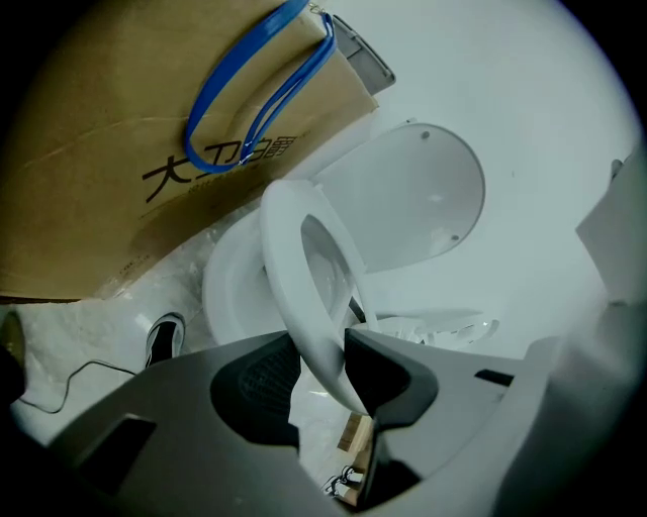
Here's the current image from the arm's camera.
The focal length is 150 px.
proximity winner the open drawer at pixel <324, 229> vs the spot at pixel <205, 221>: Not in view.
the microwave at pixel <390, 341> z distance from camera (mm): No microwave visible.
farther target (the spot at pixel <254, 168>, the spot at pixel <450, 151>): spot at pixel <254, 168>
farther from camera (the spot at pixel <423, 289> vs the lid at pixel <416, 202>): spot at pixel <423, 289>
